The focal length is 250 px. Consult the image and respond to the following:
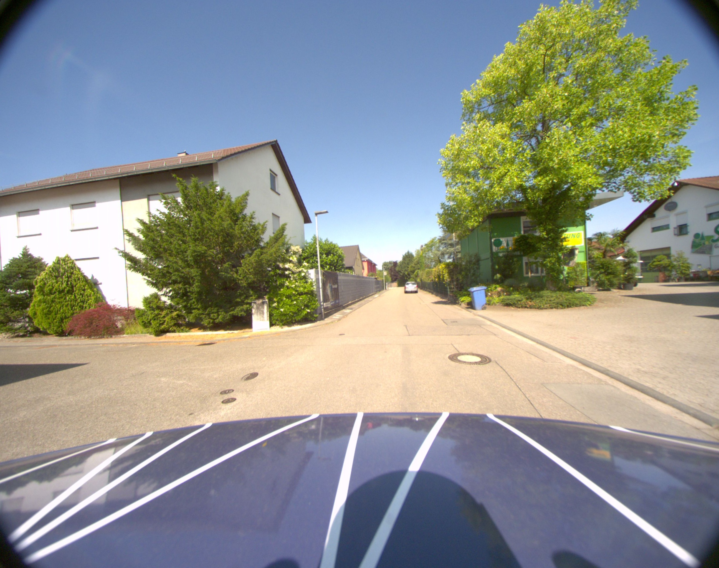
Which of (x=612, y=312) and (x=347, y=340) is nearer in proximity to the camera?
(x=347, y=340)

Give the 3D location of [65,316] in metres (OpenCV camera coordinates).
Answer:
(-12.69, 1.26, 10.85)

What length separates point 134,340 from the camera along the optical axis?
998 cm

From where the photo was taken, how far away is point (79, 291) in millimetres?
11421

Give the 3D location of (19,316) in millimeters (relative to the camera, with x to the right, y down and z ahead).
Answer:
(-14708, 1294, 10890)

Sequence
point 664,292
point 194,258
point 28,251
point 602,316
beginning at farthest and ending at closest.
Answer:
1. point 664,292
2. point 28,251
3. point 602,316
4. point 194,258

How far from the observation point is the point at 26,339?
11.2 m

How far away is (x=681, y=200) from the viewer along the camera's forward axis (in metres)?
25.0

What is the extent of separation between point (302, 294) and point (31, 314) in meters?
11.7

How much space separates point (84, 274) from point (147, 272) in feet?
24.3

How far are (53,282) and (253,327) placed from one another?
31.4 ft

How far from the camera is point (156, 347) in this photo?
8.62 metres

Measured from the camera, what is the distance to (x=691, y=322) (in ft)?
21.8

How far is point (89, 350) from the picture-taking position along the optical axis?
8.68m

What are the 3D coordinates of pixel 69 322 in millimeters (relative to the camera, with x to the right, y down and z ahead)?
(-12602, 1562, 10912)

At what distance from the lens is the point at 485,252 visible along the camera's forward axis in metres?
19.0

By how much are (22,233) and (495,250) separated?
27.7 metres

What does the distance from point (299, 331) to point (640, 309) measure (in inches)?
490

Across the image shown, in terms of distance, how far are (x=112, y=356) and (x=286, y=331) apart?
5.11 meters

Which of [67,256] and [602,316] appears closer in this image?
[602,316]

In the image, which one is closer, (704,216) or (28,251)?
(28,251)

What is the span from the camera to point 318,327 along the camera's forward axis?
1042 cm

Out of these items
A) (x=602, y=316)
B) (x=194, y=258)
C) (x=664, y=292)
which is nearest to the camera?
(x=194, y=258)
